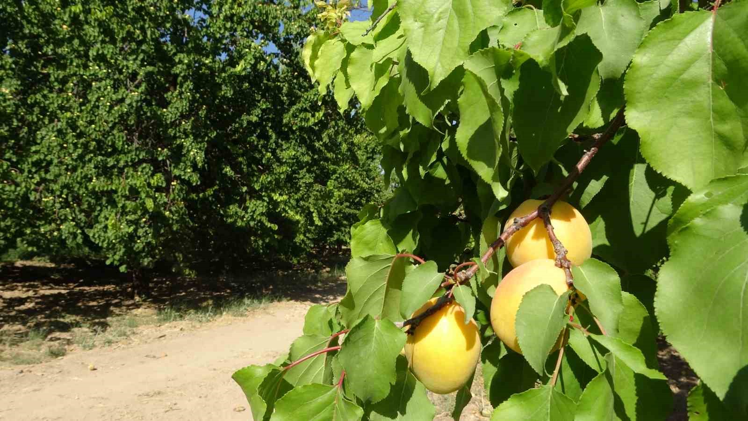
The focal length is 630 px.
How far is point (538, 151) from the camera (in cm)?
32.8
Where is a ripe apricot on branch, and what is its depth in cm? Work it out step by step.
Pixel: (443, 348)
Endpoints: (440, 393), (447, 304)
Apparent size = √((447 - 440)² + (393 - 304)²) = 89 px
Physical size ≈ 5.0 cm
Distance = focal length × physical size / apparent size = 630 × 5.0 / 89 = 35.4 cm
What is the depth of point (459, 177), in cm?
47.0
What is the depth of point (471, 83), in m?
0.298
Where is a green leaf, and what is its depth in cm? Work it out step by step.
Pixel: (631, 210)
Endpoints: (630, 271), (634, 132)
Apparent size = √((634 - 630)² + (271 - 132)²) = 139 px
Physical size ≈ 8.1 cm
Distance = focal length × physical size / apparent size = 630 × 8.1 / 139 = 36.7 cm
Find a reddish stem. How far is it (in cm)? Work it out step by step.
Pixel: (310, 357)
Endpoints: (283, 368), (339, 345)
Apparent size = √((339 - 283)² + (368 - 345)²) = 61 px
Physical size ≈ 3.7 cm
Distance = focal length × physical size / apparent size = 630 × 3.7 / 61 = 38.2 cm
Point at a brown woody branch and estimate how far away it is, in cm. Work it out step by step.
Pixel: (527, 219)
Endpoints: (408, 331), (622, 124)
Apparent size = √((622 - 408)² + (331 - 124)²) = 298 px
Physical size ≈ 16.1 cm
Distance = focal length × physical size / apparent size = 630 × 16.1 / 298 = 34.0 cm
